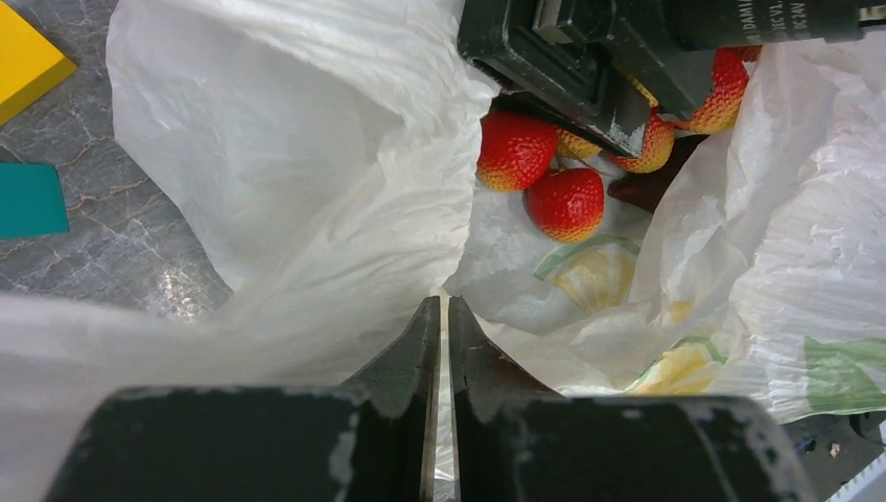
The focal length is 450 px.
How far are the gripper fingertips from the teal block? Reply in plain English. The gap between the jaw tips and the teal block is about 151 millimetres.
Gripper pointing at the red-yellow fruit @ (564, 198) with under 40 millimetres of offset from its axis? no
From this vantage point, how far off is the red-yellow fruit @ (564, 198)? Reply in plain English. The depth at the red-yellow fruit @ (564, 198) is 212 millimetres.
